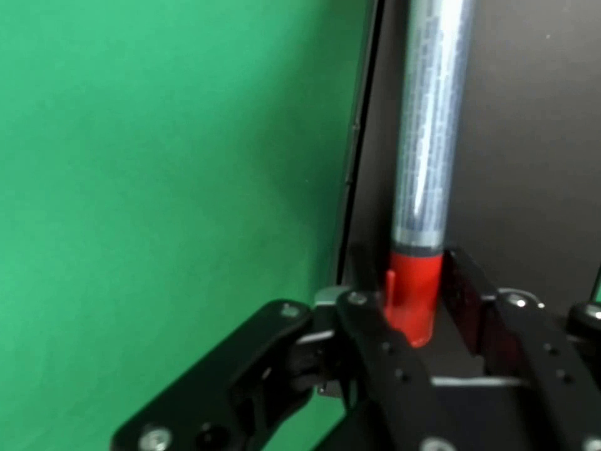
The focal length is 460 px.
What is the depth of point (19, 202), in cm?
25.2
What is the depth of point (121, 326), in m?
0.271
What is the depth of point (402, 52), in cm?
14.4
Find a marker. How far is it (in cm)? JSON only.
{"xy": [431, 138], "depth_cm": 13.9}
